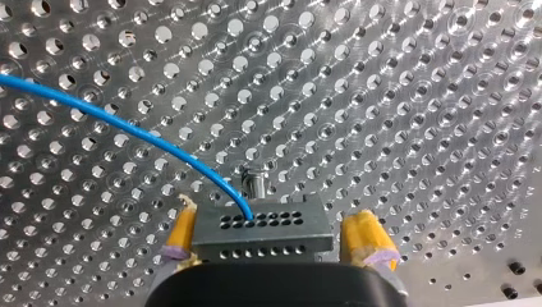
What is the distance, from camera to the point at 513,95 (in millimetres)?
261

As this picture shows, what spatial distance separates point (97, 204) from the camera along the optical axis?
0.864ft

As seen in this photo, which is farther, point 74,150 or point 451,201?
point 451,201

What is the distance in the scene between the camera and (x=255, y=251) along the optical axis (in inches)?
5.07

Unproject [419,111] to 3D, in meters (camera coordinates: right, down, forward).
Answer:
(0.100, -0.035, 0.261)

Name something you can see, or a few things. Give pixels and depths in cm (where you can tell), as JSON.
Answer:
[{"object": "silver table", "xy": [382, 95], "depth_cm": 25.2}, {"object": "cable", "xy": [120, 124]}]

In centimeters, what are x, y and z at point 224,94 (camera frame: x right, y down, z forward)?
(-3.0, -4.4, 23.8)

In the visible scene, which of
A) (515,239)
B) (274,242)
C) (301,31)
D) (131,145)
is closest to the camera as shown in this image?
(274,242)

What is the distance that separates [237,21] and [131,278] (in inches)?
8.07

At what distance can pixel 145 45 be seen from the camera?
0.717ft

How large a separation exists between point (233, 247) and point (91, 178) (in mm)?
166

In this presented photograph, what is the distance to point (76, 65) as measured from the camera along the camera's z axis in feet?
0.72

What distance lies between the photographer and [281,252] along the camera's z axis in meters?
0.13

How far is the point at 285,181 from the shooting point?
275 millimetres

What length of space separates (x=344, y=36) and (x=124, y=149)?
0.15 m

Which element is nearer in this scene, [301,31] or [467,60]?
[301,31]

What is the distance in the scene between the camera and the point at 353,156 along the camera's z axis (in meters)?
0.27

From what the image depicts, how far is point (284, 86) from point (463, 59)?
0.12m
